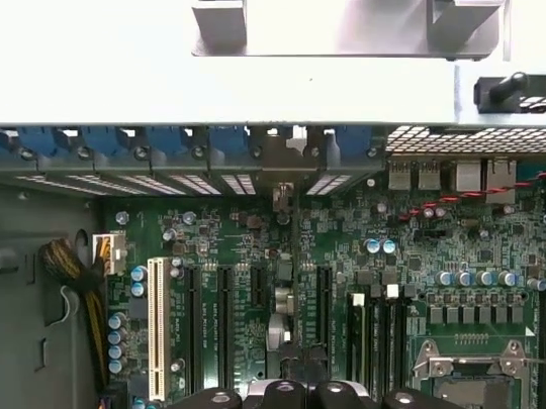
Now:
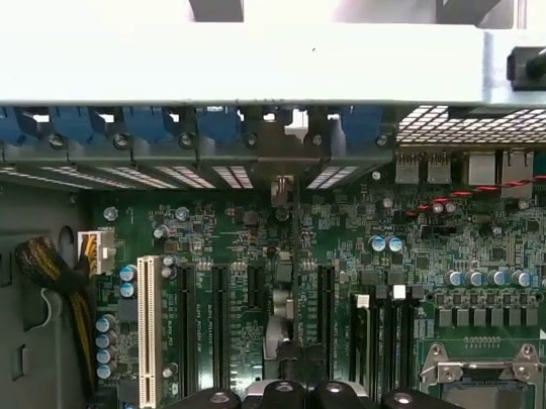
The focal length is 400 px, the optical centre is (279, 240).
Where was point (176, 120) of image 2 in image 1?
[190, 134]
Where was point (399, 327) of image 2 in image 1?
[393, 325]
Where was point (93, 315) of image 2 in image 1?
[105, 313]
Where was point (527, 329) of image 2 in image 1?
[513, 326]
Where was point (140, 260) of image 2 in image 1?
[150, 261]
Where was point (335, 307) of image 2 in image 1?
[332, 306]
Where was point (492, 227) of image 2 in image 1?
[480, 231]
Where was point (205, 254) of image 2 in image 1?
[211, 256]
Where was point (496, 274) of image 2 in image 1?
[484, 274]
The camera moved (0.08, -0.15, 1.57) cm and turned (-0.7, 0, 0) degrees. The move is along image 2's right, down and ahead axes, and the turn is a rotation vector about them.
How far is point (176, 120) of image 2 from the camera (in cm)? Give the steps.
Same point in image 1: (190, 134)
Lens distortion: small
Corrected for the turn = (190, 134) rotated by (0.7, 0, 0) degrees = (190, 129)
Disparity in x = 190 - 176 = 14 px
Pixels from centre = 190 - 279 = -89 px
Depth = (focal length · move right - pixels from centre · move ahead) / disparity = (400 · 0.08 - (-89) · 1.57) / 14 = (32 - (-139.73)) / 14 = 171.73 / 14 = 12.3 cm
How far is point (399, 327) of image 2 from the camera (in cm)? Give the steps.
Same point in image 1: (393, 325)
Lens distortion: small
Corrected for the turn = (393, 325) rotated by (0.7, 0, 0) degrees = (393, 320)
Disparity in y = 320 - 327 = -7 px, too small to triangulate
Depth ≈ 23.5 cm
